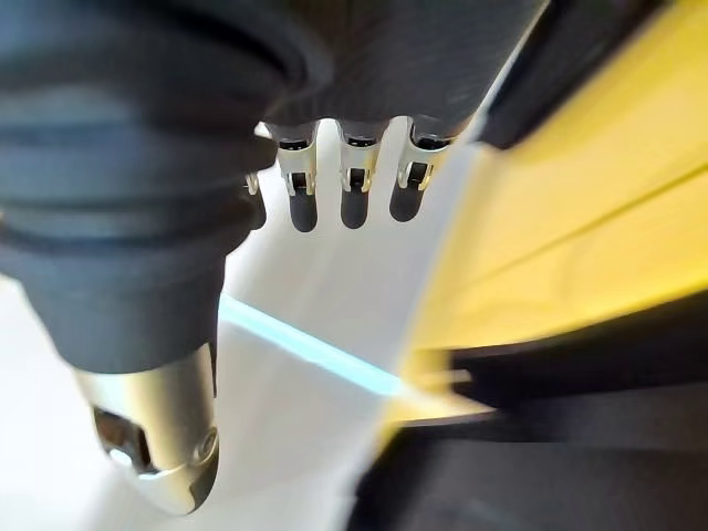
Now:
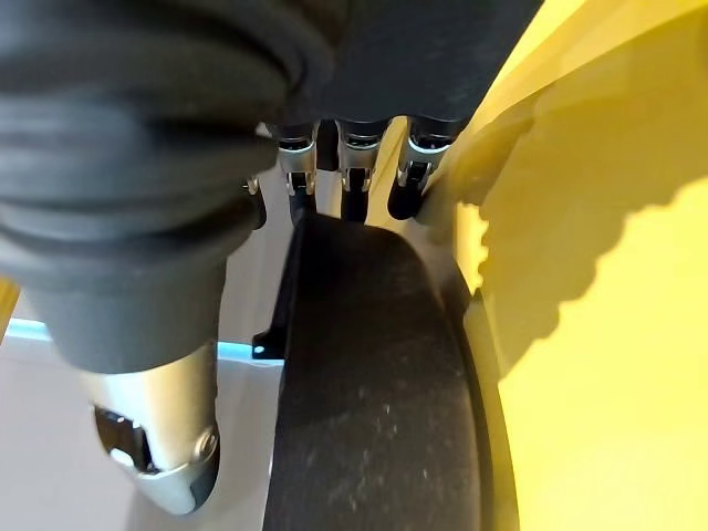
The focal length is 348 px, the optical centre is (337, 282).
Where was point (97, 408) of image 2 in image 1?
on the gripper
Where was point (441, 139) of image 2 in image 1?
on the gripper
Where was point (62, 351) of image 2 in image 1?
on the gripper
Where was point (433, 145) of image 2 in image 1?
on the gripper
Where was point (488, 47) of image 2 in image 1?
on the gripper
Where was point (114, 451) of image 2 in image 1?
on the gripper
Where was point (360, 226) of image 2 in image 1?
on the gripper
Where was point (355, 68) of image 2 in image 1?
on the gripper
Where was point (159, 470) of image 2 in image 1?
on the gripper
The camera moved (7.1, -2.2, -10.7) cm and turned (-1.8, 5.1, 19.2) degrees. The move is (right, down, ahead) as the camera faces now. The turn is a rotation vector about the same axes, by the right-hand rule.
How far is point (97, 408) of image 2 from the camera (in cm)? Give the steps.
Same point in image 1: it moves with the camera, so can't triangulate
Depth ≈ 7.3 cm
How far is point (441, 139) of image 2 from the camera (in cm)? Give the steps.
Same point in image 1: it moves with the camera, so can't triangulate
Depth ≈ 11.3 cm
